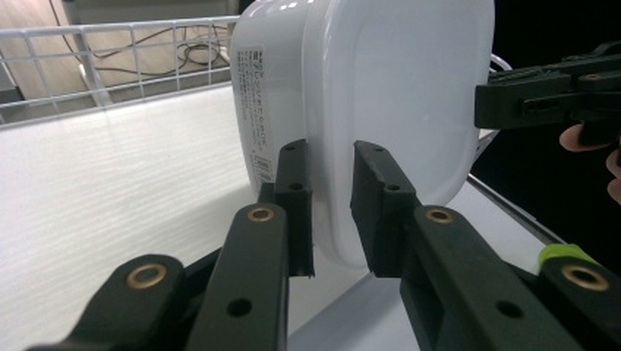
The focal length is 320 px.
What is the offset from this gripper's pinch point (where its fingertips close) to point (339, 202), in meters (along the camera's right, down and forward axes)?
(0.001, 0.005, 0.016)

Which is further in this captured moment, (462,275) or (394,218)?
(394,218)

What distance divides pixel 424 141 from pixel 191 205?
1.011 ft

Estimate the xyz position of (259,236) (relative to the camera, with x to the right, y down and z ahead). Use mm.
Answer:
(-10, 13, 67)

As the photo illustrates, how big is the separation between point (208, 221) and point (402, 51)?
310mm

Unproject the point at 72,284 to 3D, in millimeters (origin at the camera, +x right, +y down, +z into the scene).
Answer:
(-226, 105, 301)

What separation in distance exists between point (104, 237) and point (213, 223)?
114 mm

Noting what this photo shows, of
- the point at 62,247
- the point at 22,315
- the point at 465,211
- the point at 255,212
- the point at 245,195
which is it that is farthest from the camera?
the point at 465,211

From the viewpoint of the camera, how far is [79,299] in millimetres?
293

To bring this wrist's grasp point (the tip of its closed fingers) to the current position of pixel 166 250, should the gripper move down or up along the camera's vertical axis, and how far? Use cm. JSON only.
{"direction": "down", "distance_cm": 7.6}

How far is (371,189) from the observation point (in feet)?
0.297

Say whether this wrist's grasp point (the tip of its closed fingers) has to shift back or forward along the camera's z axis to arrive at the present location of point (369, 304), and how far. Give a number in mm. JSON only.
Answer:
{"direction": "forward", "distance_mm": 250}

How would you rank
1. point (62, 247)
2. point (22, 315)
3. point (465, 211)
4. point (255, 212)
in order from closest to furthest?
point (255, 212) < point (22, 315) < point (62, 247) < point (465, 211)

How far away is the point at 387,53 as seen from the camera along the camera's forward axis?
0.137 m

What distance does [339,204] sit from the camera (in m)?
0.129

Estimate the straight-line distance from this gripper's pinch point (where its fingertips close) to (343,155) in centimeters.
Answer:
1.7

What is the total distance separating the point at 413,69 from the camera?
0.497 feet

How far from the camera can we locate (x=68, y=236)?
333 millimetres

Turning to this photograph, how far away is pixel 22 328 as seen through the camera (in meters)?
0.270

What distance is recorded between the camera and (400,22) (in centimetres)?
13.4

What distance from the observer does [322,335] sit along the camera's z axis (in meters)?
0.329

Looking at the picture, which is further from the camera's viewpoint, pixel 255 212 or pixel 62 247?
pixel 62 247

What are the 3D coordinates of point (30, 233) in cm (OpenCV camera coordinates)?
(-28.9, 6.1, 32.6)

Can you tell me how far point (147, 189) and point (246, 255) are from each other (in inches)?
15.20

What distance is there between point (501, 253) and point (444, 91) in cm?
39.2

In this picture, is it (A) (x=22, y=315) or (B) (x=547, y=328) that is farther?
(A) (x=22, y=315)

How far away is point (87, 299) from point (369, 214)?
322 millimetres
